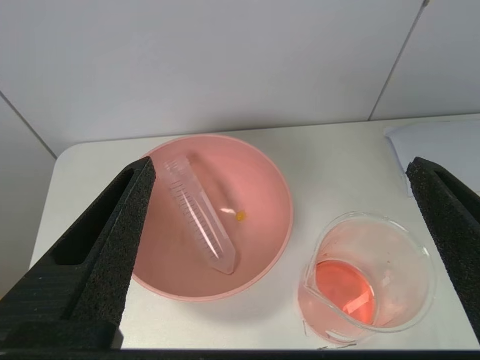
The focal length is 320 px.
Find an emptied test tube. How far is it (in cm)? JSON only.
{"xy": [215, 244], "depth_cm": 29.3}
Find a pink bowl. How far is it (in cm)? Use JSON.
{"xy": [239, 175], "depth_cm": 32.6}
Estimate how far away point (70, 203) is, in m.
0.347
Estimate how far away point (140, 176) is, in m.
0.108
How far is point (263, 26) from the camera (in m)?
0.288
